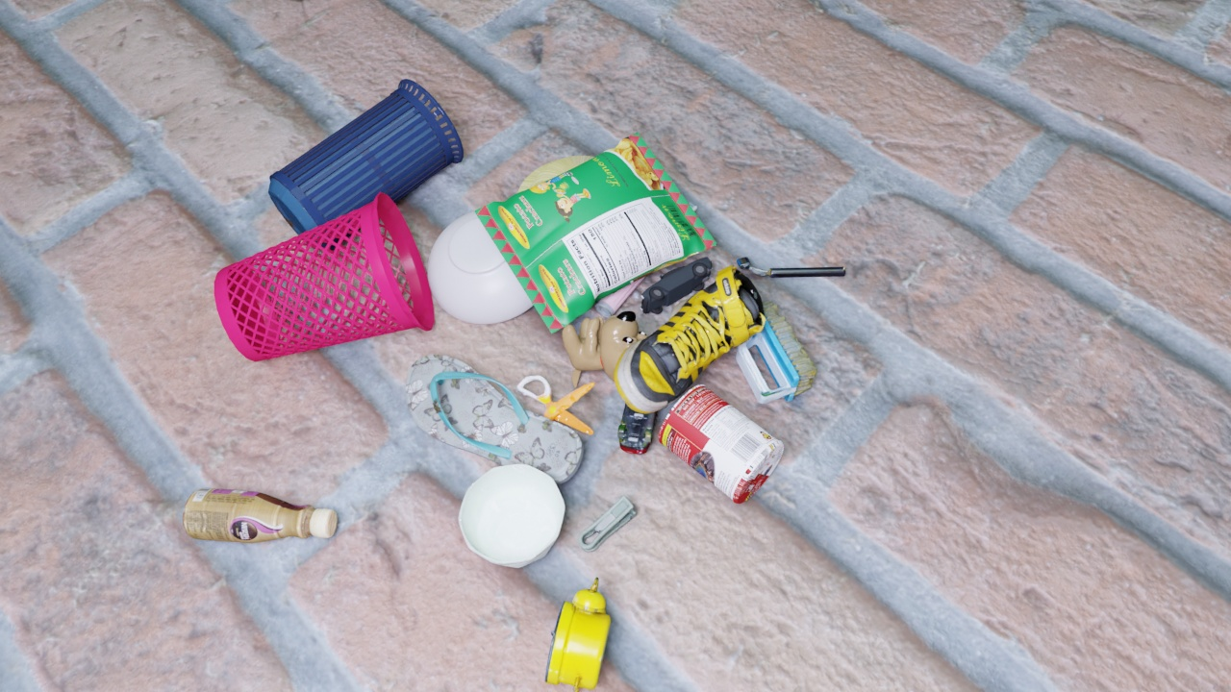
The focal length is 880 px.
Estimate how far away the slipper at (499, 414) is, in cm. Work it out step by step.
Edge pixels: (408, 377), (578, 468)
True size parallel to the image plane ≈ 23.2 cm
Apparent size = √((578 - 408)² + (468 - 377)²) = 193 px
Depth = focal length × true size / apparent size = 880 × 23.2 / 193 = 105.8 cm
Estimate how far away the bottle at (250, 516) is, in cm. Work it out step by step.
Edge pixels: (183, 512), (338, 523)
True size parallel to the image plane ≈ 17.8 cm
Apparent size = √((338 - 183)² + (523 - 512)²) = 155 px
Depth = focal length × true size / apparent size = 880 × 17.8 / 155 = 101.1 cm
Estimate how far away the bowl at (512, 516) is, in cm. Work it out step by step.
Edge pixels: (458, 515), (565, 515)
True size parallel to the image plane ≈ 12.0 cm
Apparent size = 565 - 458 = 107 px
Depth = focal length × true size / apparent size = 880 × 12.0 / 107 = 98.7 cm
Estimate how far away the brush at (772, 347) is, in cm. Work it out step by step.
Edge pixels: (765, 301), (813, 381)
True size parallel to the image plane ≈ 11.6 cm
Apparent size = √((813 - 765)² + (381 - 301)²) = 93 px
Depth = focal length × true size / apparent size = 880 × 11.6 / 93 = 109.8 cm
